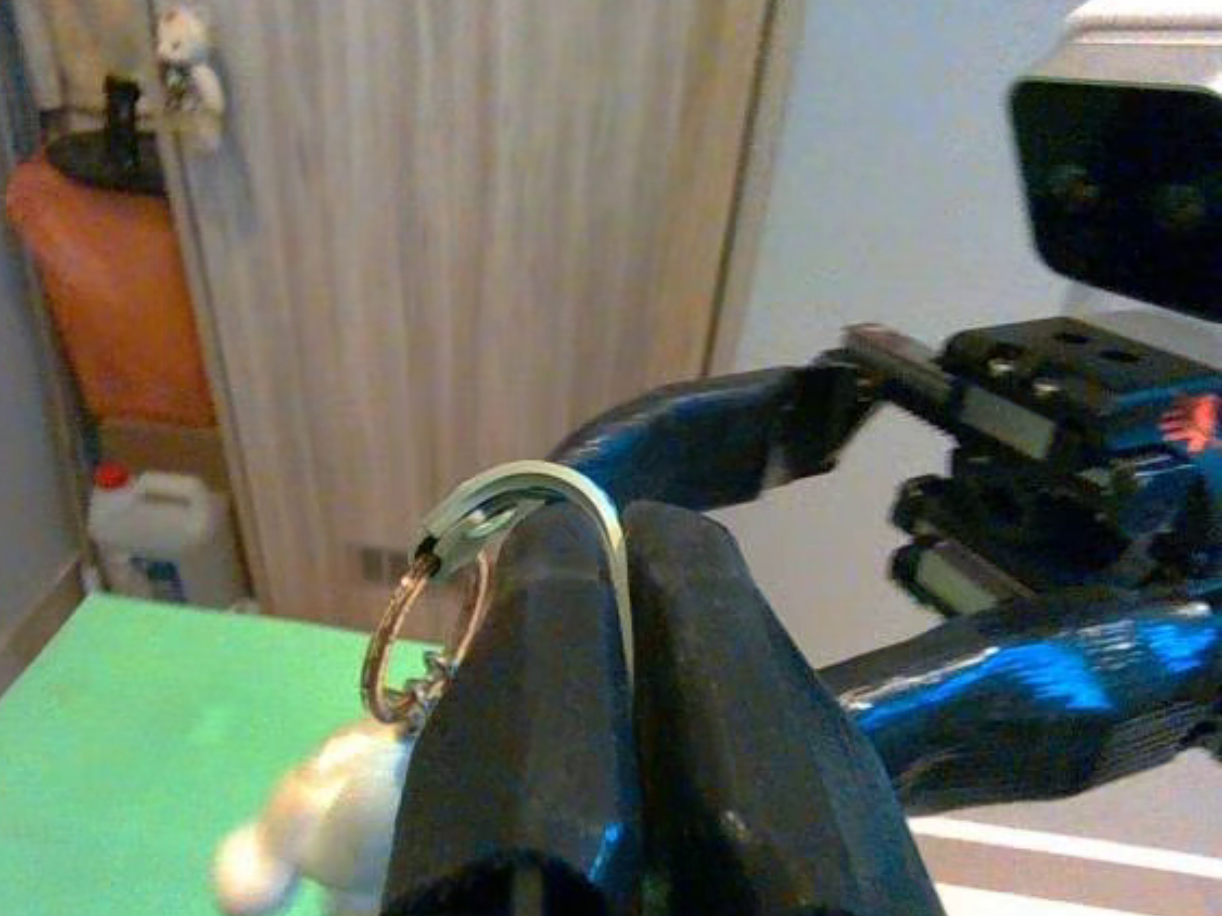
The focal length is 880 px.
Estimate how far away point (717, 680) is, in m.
0.065
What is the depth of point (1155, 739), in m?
0.115
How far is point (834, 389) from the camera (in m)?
0.163
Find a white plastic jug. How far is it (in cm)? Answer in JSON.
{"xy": [159, 524], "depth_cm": 104.9}
